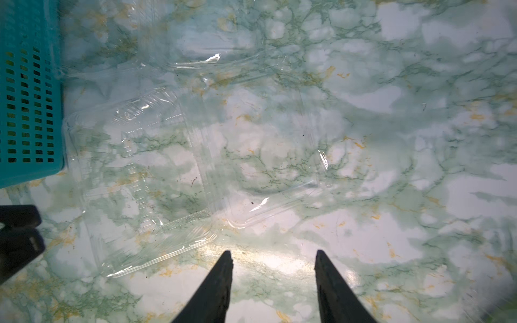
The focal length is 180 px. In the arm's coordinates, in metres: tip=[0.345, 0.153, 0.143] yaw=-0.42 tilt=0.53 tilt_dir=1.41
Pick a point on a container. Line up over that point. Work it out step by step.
Container: pixel (135, 166)
Going straight down, the gripper lands at: (283, 208)
Gap right in the picture: about -0.210 m
Gap up in the picture: about 0.046 m
Picture right, in the arm's axes = (cos(yaw), sin(yaw)) = (cos(-0.42), sin(-0.42)) = (0.913, -0.408)
Picture up, in the arm's axes = (-sin(yaw), cos(yaw)) = (0.408, 0.913)
Move = gap right * picture right + gap up * picture up = -0.210 * (0.913, -0.408) + 0.046 * (0.408, 0.913) = (-0.173, 0.128) m
Target = tip + move = (0.345, 0.153) + (-0.173, 0.128) = (0.172, 0.281) m
Length of the move = sqrt((-0.173)^2 + 0.128^2) = 0.215 m
Lined up already (within 0.02 m)? 0.215 >= 0.02, so no
